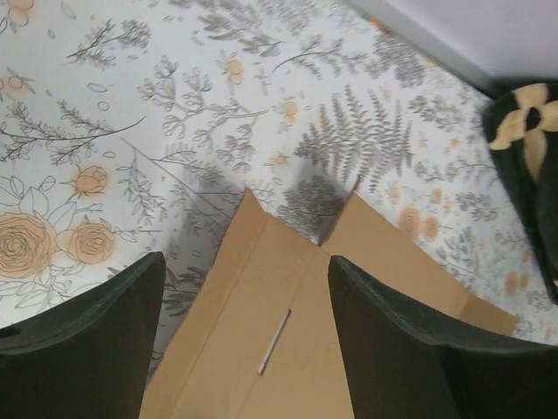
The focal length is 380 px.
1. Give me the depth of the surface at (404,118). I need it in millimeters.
399 mm
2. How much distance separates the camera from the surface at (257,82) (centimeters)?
29.3 cm
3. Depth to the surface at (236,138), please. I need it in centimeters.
28.6 cm
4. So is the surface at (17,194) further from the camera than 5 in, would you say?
Yes
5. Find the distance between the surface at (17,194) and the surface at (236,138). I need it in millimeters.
151 mm
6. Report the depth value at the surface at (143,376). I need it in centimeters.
11.6 cm
